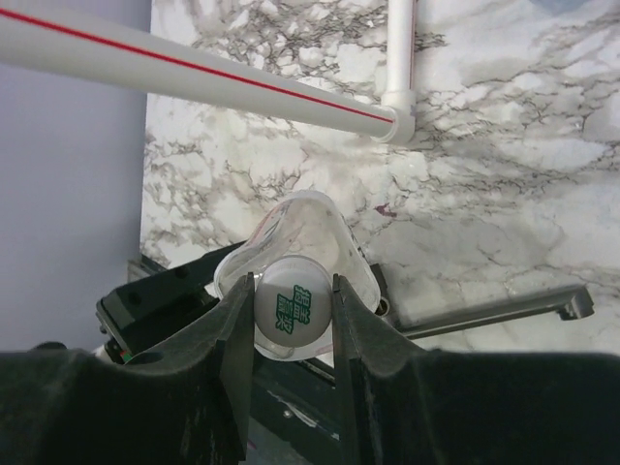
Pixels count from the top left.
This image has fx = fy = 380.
Which has the lower depth value, the spot at (x=115, y=244) or the spot at (x=153, y=338)?
Answer:
The spot at (x=153, y=338).
Which has the lower depth value, the spot at (x=376, y=77) or the spot at (x=1, y=206)?
Answer:
The spot at (x=376, y=77).
Which has the lower depth value, the spot at (x=466, y=348) or the spot at (x=368, y=328)?
Answer:
The spot at (x=368, y=328).
Work out how far the spot at (x=345, y=335) is from the camera's viewpoint.
Answer:
Roughly 98 mm.
